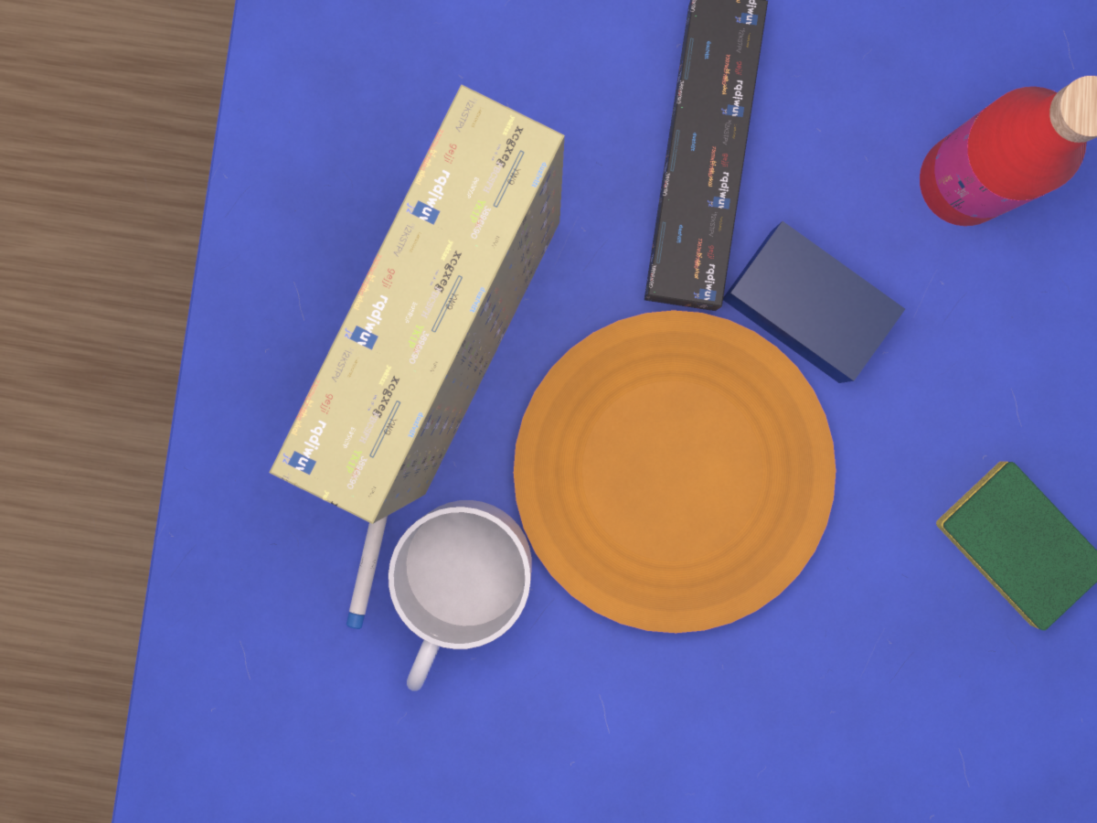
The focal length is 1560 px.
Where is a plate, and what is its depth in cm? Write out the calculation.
Location: (675, 471)
Opposite edges: (561, 585), (787, 358)
Size in pixels = √((787 − 561)² + (585 − 358)²) = 320 px
Physical size ≈ 20.1 cm
Distance from the camera = focal length × physical size / size in pixels = 1560 × 20.1 / 320 = 98.0 cm
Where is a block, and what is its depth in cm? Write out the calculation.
Location: (814, 304)
Opposite edges: (750, 259), (876, 349)
Size in pixels = √((876 − 750)² + (349 − 259)²) = 155 px
Physical size ≈ 9.4 cm
Distance from the camera = focal length × physical size / size in pixels = 1560 × 9.4 / 155 = 94.6 cm
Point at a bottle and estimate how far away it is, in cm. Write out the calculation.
Location: (1010, 153)
Opposite edges: (993, 102), (1038, 196)
Size in pixels = √((1038 − 993)² + (196 − 102)²) = 104 px
Physical size ≈ 5.7 cm
Distance from the camera = focal length × physical size / size in pixels = 1560 × 5.7 / 104 = 85.5 cm
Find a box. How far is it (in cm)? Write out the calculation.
Location: (429, 312)
Opposite edges: (336, 505), (528, 118)
Size in pixels = √((528 − 336)² + (505 − 118)²) = 432 px
Physical size ≈ 19.4 cm
Distance from the camera = focal length × physical size / size in pixels = 1560 × 19.4 / 432 = 70.1 cm
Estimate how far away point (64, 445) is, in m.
1.946
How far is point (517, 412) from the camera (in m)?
1.002
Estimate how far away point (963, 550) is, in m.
0.986
